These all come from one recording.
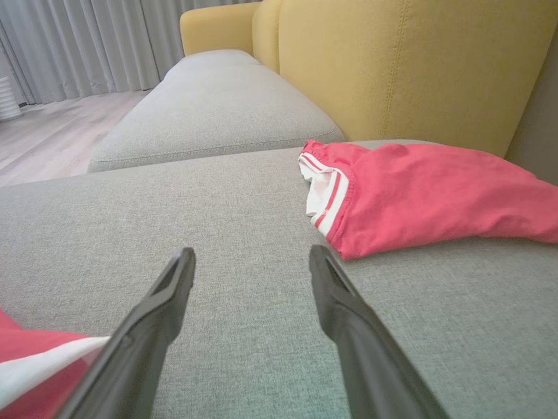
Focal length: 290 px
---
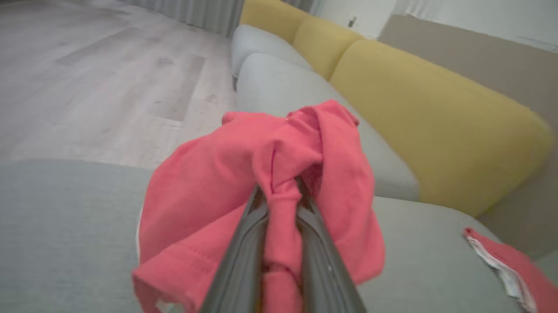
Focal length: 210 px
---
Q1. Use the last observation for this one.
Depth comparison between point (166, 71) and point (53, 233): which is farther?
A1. Point (166, 71).

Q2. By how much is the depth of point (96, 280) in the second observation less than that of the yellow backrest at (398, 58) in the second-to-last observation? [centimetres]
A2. 33.7 centimeters.

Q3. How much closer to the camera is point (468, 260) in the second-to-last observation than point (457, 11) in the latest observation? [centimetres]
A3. 107.8 centimeters.

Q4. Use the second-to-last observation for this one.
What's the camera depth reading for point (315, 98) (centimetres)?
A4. About 89.4 centimeters.

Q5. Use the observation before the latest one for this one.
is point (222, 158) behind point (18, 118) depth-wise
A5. No.

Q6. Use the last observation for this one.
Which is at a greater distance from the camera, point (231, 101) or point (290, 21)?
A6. Point (290, 21).

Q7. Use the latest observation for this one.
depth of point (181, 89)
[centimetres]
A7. About 133.7 centimeters.

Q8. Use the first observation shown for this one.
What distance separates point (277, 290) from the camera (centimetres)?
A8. About 18.8 centimeters.

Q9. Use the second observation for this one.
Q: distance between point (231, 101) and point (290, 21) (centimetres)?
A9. About 154.8 centimeters.

